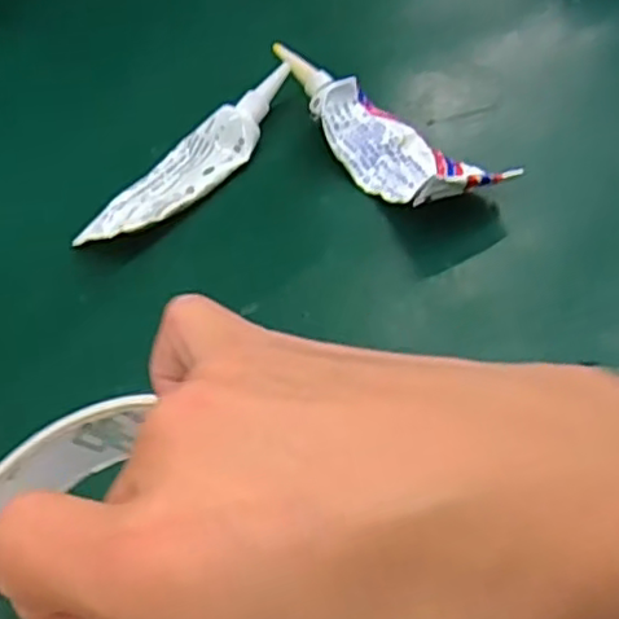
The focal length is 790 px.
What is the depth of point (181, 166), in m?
0.392
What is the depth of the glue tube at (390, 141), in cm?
39.9
